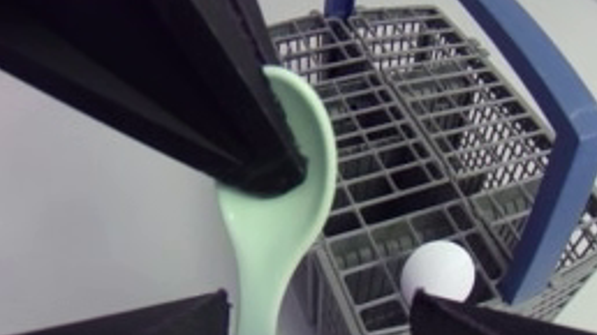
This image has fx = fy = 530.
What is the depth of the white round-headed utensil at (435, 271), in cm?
19.3
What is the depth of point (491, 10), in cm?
17.6
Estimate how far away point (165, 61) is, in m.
0.09
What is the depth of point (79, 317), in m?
0.32
